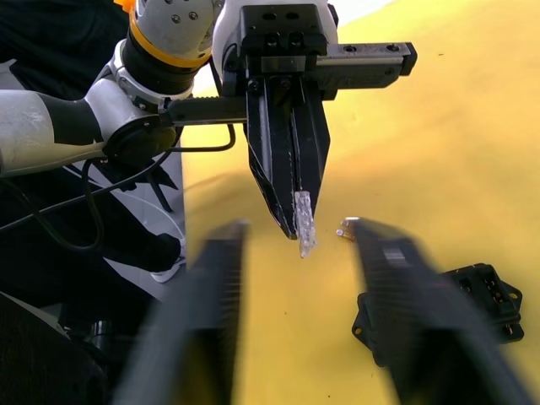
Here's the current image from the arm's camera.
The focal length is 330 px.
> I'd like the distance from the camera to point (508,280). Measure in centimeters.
The camera is 21.2 centimeters from point (508,280).
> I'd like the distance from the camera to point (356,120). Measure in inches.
13.4 inches or so.
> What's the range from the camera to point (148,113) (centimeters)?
Approximately 27.6 centimeters.
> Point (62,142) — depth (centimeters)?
Close to 25.8 centimeters.
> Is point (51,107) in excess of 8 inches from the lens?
Yep.
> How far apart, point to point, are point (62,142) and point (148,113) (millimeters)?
Approximately 73 millimeters.
